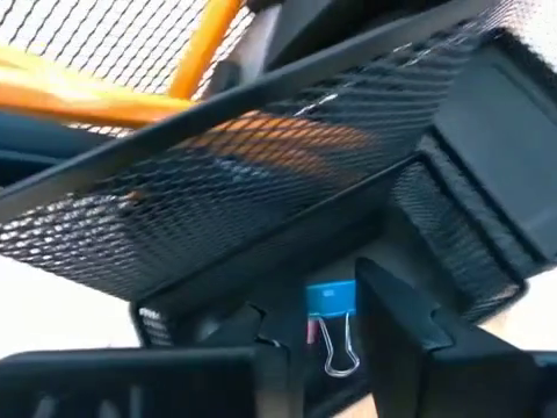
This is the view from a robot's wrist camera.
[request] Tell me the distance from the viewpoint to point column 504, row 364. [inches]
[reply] 1.5 in
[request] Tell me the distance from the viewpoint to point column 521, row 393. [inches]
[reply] 1.4 in
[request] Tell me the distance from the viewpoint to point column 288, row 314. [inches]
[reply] 2.7 in
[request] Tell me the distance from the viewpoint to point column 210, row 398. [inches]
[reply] 1.4 in
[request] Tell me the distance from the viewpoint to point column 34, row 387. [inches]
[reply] 1.4 in
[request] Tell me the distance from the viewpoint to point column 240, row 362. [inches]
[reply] 1.3 in
